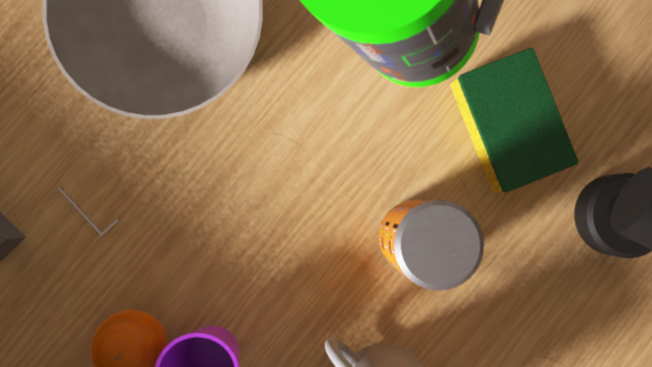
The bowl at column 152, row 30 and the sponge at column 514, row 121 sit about 0.331 meters from each other.
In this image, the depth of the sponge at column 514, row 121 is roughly 0.555 meters.
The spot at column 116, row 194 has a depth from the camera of 0.584 meters.
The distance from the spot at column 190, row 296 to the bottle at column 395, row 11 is 0.439 meters.
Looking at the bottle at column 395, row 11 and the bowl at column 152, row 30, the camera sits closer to the bottle.
